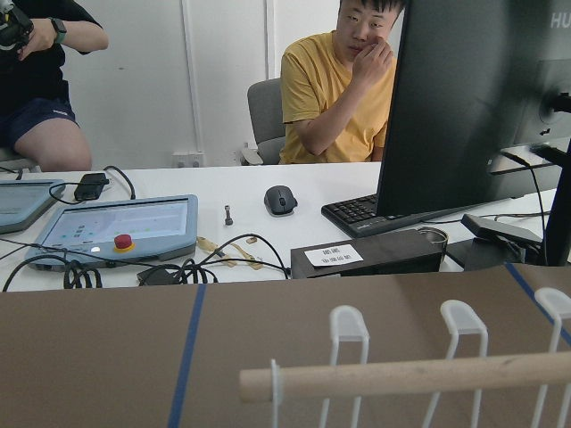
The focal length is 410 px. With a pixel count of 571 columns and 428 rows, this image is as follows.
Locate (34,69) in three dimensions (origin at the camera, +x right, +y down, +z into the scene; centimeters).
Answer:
(-84.1, -47.6, 137.1)

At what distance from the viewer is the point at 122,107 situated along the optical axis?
7.582ft

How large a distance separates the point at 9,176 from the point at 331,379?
48.24 inches

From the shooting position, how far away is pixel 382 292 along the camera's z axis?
504 mm

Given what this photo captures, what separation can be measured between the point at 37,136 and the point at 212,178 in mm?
651

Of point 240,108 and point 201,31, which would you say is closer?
point 201,31

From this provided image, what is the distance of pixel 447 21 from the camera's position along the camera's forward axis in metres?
0.492

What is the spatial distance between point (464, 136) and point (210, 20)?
6.334 ft

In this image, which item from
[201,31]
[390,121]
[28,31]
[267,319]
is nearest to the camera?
[267,319]

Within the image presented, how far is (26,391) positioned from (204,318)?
0.178 m

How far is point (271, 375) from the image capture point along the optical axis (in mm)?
175

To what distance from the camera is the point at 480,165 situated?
617 millimetres

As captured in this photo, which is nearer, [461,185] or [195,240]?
[461,185]

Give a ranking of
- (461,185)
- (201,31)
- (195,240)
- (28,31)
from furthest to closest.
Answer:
(201,31)
(28,31)
(195,240)
(461,185)

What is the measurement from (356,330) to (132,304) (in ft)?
1.147

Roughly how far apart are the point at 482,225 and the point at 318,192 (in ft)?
1.315

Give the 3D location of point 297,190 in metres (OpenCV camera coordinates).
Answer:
(0.027, -0.056, 1.029)

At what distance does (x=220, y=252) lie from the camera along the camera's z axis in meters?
0.758

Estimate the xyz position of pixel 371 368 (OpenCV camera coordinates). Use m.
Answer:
(0.037, 0.068, 0.179)

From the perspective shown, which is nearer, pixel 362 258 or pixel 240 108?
pixel 362 258

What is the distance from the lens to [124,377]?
0.395m

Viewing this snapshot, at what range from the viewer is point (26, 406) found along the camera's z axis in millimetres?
368

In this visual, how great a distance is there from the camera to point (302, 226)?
34.20 inches
